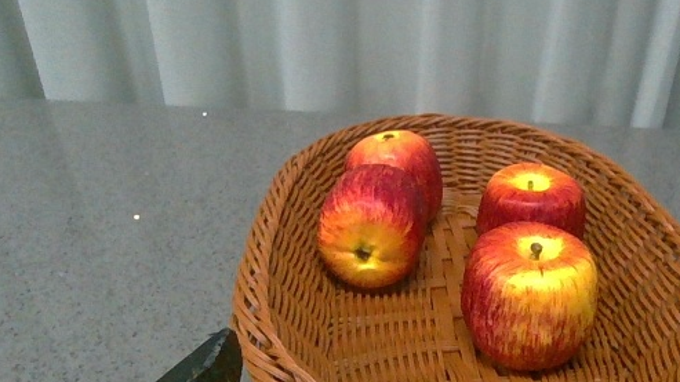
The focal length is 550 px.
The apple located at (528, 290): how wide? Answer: 6.6 cm
